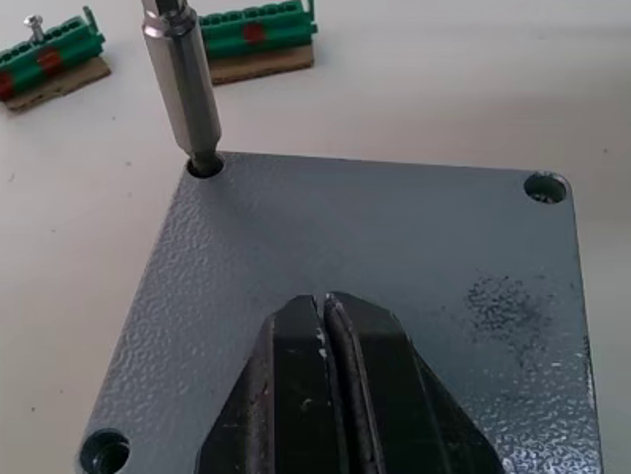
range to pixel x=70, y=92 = 23.5cm
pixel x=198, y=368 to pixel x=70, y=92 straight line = 17.6cm
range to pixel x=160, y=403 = 9.3cm
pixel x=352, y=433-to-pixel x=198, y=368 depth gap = 2.7cm
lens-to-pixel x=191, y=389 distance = 9.4cm
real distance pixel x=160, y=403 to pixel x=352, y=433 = 3.6cm
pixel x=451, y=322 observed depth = 10.2cm
